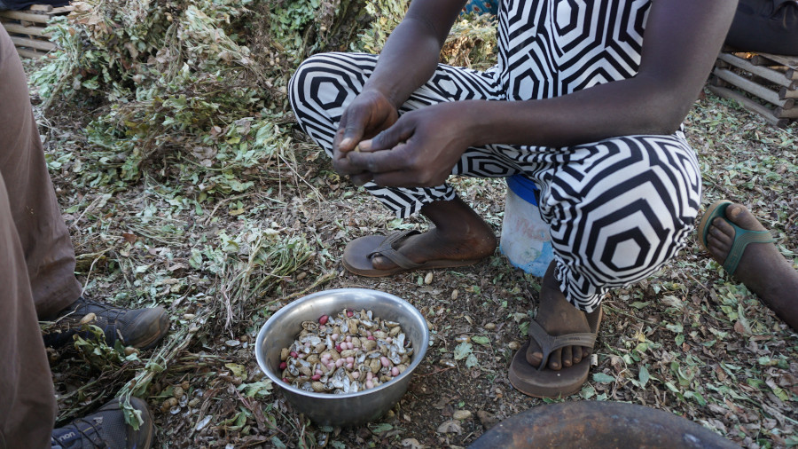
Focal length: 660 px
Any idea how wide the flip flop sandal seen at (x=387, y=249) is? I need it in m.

0.089 meters

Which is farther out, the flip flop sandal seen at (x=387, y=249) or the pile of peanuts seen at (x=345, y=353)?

the flip flop sandal

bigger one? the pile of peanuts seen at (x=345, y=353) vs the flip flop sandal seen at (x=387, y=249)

the flip flop sandal

